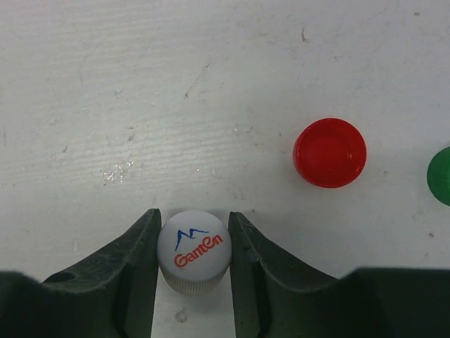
Question: If a laser pointer's dot moved from the white Ganten cap at x=193, y=241 to the red cap at x=329, y=150 on a screen displaying this picture, would it travel right or left?
Answer: right

Question: From the camera's view, to catch the red cap at x=329, y=150 before it topples sideways into the white Ganten cap at x=193, y=241, put the support on its right or left side?
Answer: left

Question: Sweeping your gaze down the frame from its upper edge, which would you notice first, the white Ganten cap at x=193, y=241 or the red cap at x=329, y=150?
Answer: the red cap

